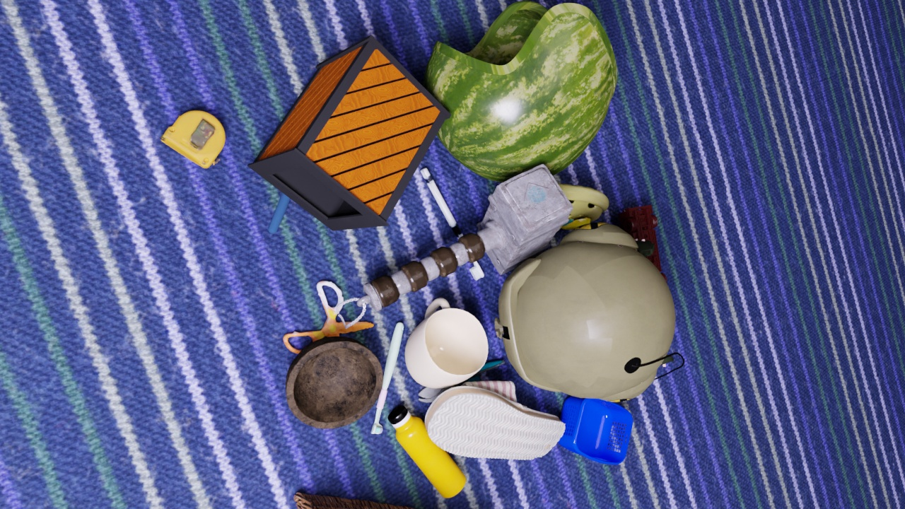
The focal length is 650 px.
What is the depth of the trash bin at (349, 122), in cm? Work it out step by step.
Opposite edges: (406, 69), (307, 211)
True span ≈ 21.6 cm
Span in the image = √((406 − 307)² + (211 − 69)²) = 173 px
Depth = focal length × true span / span in the image = 650 × 21.6 / 173 = 81.2 cm
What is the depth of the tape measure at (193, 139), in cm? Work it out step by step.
Opposite edges: (167, 127), (217, 159)
True span ≈ 7.1 cm
Span in the image = √((217 − 167)² + (159 − 127)²) = 59 px
Depth = focal length × true span / span in the image = 650 × 7.1 / 59 = 78.2 cm
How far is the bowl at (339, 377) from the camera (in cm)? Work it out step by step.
Opposite edges: (286, 382), (382, 382)
True span ≈ 12.3 cm
Span in the image = 382 − 286 = 96 px
Depth = focal length × true span / span in the image = 650 × 12.3 / 96 = 83.3 cm
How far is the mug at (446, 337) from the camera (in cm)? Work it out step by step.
Opposite edges: (469, 312), (422, 386)
True span ≈ 12.0 cm
Span in the image = √((469 − 422)² + (386 − 312)²) = 88 px
Depth = focal length × true span / span in the image = 650 × 12.0 / 88 = 88.6 cm
